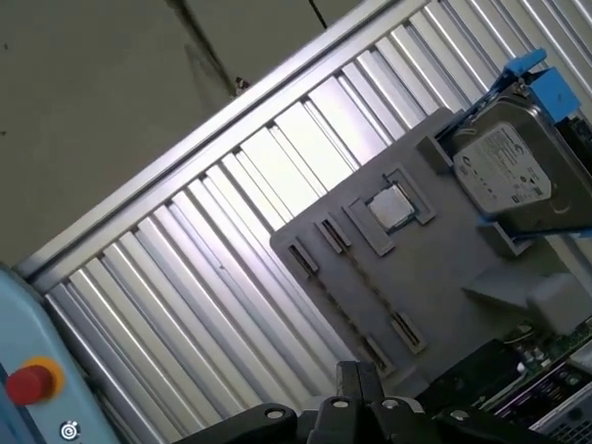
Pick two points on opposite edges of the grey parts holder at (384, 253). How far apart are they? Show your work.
Physical span ≈ 16.5 cm
Opposite edges: (332, 325), (477, 217)
Span in the image = sqrt((477 - 332)^2 + (325 - 217)^2) = 181 px
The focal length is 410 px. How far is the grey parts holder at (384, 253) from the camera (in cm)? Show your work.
Depth = focal length * physical span / span in the image = 410 * 16.5 / 181 = 37.4 cm
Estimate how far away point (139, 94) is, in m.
1.017
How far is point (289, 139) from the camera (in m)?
0.371
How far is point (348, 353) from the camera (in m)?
0.370
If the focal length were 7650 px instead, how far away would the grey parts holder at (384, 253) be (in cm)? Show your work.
Depth = focal length * physical span / span in the image = 7650 * 16.5 / 181 = 697.4 cm
